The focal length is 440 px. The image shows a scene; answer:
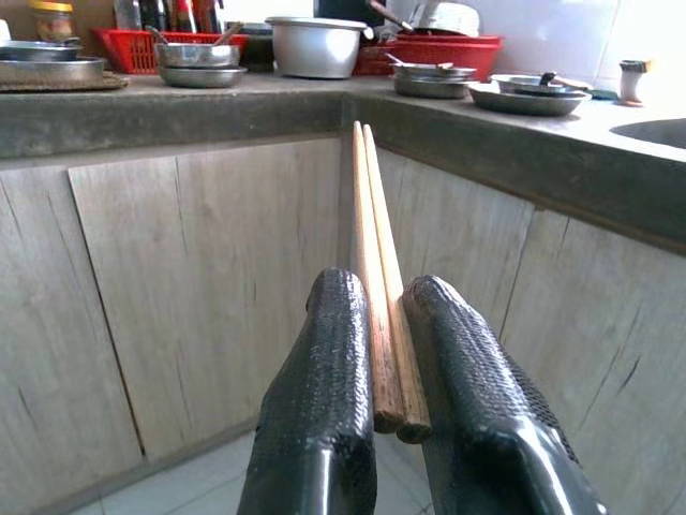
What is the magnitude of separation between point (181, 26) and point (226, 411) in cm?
87.3

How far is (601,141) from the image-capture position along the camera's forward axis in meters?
0.50

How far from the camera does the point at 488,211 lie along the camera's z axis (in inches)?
25.56

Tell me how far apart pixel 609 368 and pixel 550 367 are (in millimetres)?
85

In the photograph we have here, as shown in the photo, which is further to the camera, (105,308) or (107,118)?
(105,308)

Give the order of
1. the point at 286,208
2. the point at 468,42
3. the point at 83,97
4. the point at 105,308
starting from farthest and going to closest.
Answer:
the point at 468,42, the point at 286,208, the point at 105,308, the point at 83,97

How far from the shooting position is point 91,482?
0.88m

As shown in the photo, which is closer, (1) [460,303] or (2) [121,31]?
(1) [460,303]

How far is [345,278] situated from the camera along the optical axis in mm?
89

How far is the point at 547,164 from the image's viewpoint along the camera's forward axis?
1.771 ft

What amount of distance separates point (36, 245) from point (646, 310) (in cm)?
82.2

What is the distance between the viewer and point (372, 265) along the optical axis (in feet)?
0.37

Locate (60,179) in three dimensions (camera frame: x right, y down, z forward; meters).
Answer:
(-0.413, -0.106, 0.632)

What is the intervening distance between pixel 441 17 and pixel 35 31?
91.0 centimetres

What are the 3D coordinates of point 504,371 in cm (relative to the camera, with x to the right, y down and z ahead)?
(2.4, 1.8, 6.7)

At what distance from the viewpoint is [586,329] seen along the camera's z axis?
1.858 ft

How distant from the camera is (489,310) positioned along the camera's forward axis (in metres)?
0.70

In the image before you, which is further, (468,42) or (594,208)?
(468,42)

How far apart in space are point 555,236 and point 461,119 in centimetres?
21.0

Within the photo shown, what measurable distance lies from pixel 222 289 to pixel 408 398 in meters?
0.83

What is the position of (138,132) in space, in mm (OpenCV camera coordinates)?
(-314, -183, 664)

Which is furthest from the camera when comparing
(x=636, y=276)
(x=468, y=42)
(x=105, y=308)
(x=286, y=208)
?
(x=468, y=42)

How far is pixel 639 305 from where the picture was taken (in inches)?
19.83
